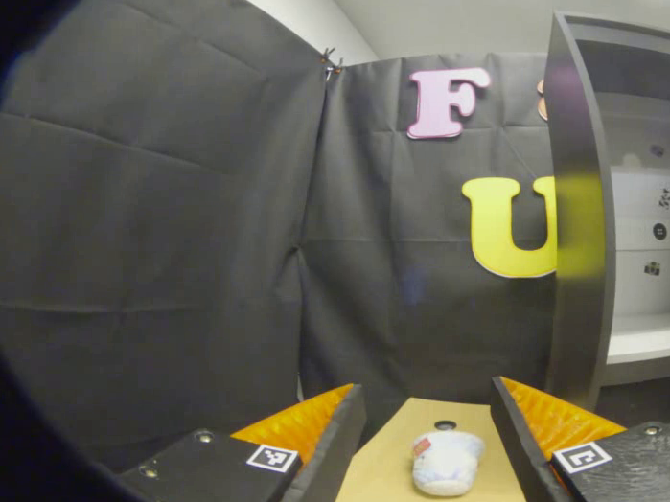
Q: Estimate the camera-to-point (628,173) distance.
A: 45.0 centimetres
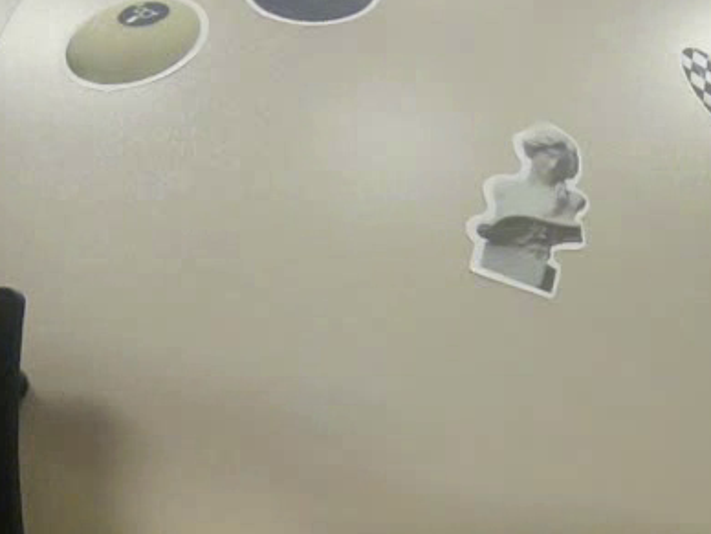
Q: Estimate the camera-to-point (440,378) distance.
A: 15.8 centimetres
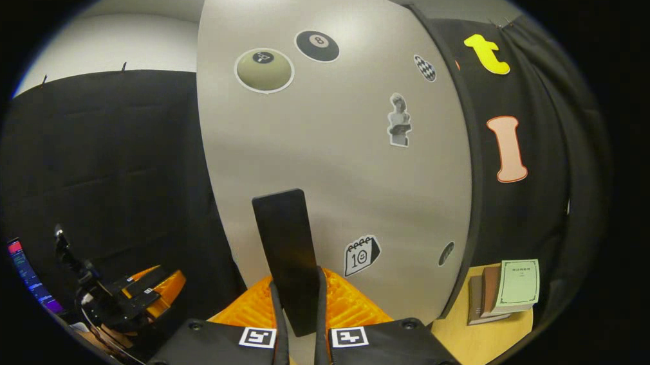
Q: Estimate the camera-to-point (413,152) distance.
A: 23.1 centimetres
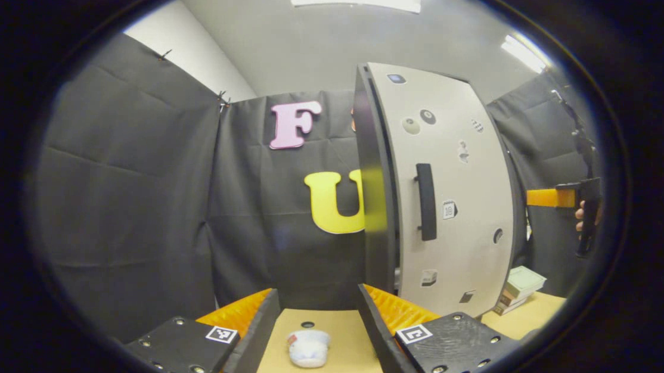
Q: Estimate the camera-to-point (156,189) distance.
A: 53.6 centimetres
